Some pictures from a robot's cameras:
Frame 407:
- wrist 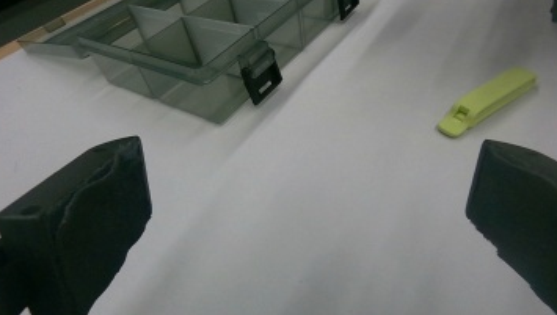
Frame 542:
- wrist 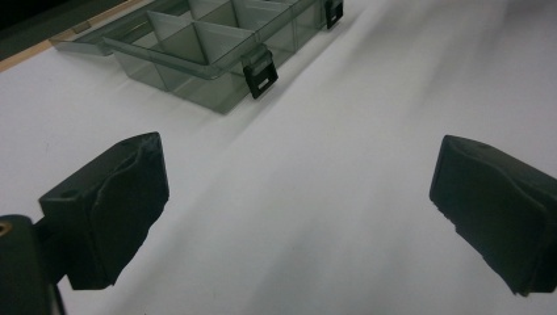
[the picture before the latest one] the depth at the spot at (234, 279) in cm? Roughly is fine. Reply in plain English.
It's roughly 14 centimetres from the lens.
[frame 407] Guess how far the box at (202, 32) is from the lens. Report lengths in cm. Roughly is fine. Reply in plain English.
The depth is 23 centimetres.
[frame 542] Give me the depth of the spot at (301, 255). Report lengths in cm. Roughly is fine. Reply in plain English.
It's 13 centimetres away.
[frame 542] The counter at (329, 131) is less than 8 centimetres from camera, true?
Nope
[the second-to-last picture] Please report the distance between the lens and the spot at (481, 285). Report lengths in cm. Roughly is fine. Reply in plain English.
Around 12 centimetres.
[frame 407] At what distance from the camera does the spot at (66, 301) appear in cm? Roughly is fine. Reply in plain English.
Maybe 6 centimetres.
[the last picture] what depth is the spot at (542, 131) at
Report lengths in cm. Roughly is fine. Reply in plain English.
It's 16 centimetres away.
